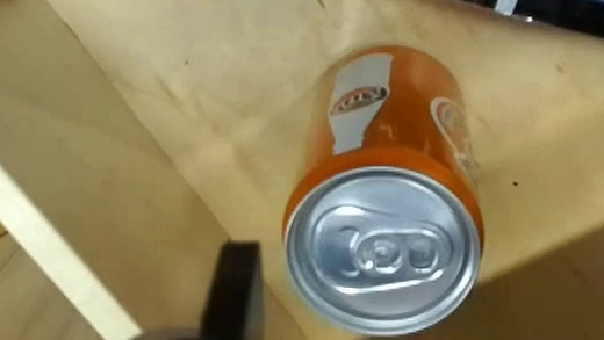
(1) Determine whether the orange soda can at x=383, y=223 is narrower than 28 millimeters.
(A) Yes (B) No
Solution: (B) No
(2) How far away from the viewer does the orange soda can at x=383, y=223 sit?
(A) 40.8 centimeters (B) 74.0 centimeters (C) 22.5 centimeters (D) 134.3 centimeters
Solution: (C) 22.5 centimeters
